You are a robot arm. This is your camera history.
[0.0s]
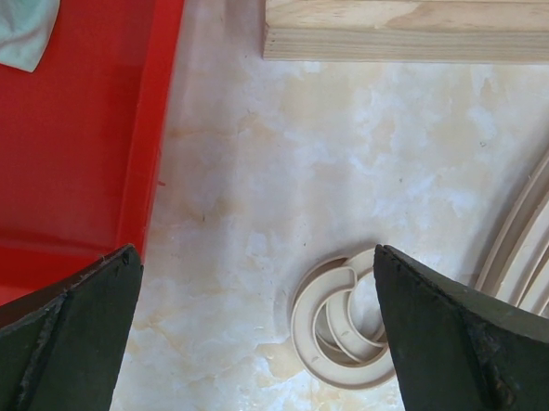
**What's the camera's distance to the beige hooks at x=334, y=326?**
About 26.8 cm.

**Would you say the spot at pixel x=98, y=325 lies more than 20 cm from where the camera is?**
nope

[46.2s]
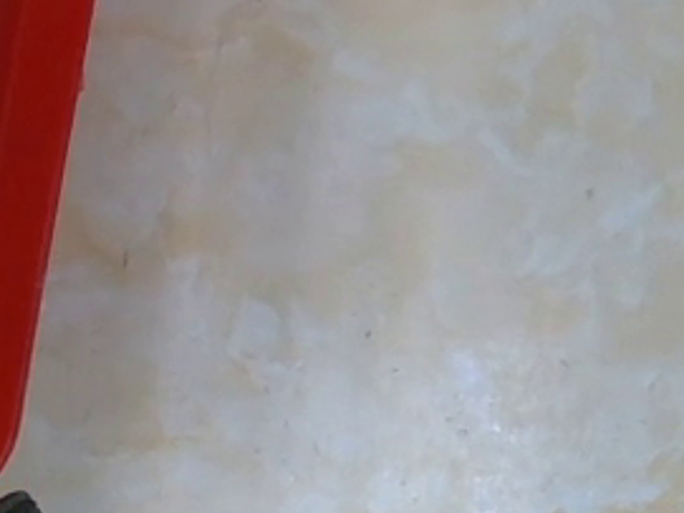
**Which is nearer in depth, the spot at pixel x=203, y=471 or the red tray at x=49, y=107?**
The closer one is the red tray at x=49, y=107.

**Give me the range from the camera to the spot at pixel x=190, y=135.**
29.8 cm or so.

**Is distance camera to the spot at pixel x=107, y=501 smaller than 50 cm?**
yep

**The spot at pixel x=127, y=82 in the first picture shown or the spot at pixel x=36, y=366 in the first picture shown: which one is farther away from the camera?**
The spot at pixel x=127, y=82 in the first picture shown sits farther back.

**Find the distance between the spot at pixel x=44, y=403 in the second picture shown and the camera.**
It's roughly 28.8 cm from the lens.

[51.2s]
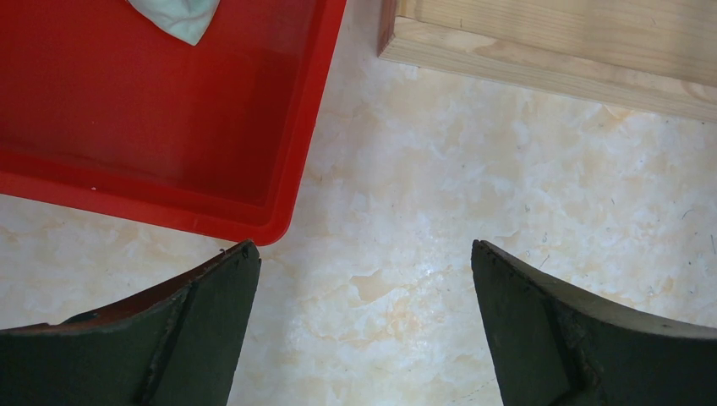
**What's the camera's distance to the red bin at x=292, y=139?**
Depth: 24.5 cm.

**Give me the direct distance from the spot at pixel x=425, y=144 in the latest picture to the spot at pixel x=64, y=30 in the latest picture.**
Looks like 30.6 cm.

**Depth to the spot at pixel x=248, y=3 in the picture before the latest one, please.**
It's 30.1 cm away.

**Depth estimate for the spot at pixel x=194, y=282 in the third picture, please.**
9.7 cm, roughly.

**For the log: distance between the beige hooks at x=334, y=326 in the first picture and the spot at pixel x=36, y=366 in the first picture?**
My estimate is 21.5 cm.

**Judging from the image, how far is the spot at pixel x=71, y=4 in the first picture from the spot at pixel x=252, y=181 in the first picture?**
Around 17.1 cm, point to point.

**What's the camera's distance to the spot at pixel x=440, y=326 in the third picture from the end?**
Somewhere near 9.8 cm.

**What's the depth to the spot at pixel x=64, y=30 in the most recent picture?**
Close to 27.8 cm.

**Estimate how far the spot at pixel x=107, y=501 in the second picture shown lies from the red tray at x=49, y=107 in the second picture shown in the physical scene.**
Around 12.3 cm.

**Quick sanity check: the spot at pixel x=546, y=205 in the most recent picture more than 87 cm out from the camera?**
nope

